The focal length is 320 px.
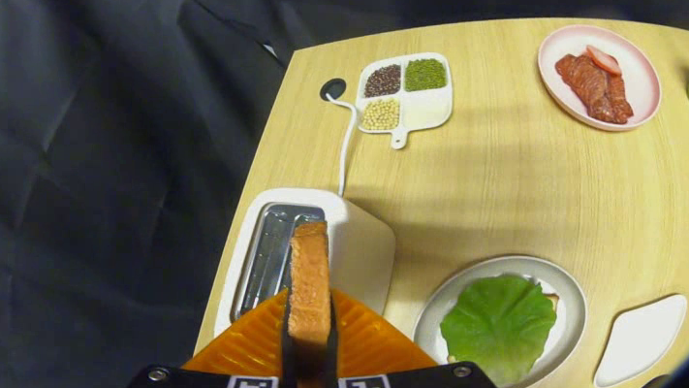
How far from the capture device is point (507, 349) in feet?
0.89

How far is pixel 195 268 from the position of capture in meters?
0.88

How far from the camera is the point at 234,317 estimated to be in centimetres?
29.1

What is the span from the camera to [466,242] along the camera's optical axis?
0.37 meters

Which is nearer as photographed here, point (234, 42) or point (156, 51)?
point (156, 51)

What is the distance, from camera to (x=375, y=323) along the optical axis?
11.5cm

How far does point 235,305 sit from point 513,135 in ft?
1.36

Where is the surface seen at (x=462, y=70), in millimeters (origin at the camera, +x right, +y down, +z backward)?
(198, -224, -456)

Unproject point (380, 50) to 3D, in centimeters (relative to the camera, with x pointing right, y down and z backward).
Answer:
(7.6, -31.5, -55.7)

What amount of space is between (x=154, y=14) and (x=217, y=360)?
925mm

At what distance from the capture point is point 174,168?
83.6 centimetres

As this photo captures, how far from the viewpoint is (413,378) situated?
0.243 feet

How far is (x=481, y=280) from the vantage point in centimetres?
32.9

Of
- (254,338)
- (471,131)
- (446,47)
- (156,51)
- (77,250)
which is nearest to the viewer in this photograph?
(254,338)

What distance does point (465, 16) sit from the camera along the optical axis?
0.56m

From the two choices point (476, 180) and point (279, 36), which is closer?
point (476, 180)

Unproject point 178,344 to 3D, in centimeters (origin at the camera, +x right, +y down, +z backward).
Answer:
(-50.1, 56.7, -80.2)

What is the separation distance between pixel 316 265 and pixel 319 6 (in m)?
0.80

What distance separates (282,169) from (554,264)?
46.0 cm

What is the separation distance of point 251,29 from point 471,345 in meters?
0.98

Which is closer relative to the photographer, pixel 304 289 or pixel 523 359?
pixel 304 289

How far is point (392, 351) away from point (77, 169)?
0.86 metres

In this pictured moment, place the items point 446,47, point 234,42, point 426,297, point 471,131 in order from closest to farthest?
point 426,297, point 471,131, point 446,47, point 234,42
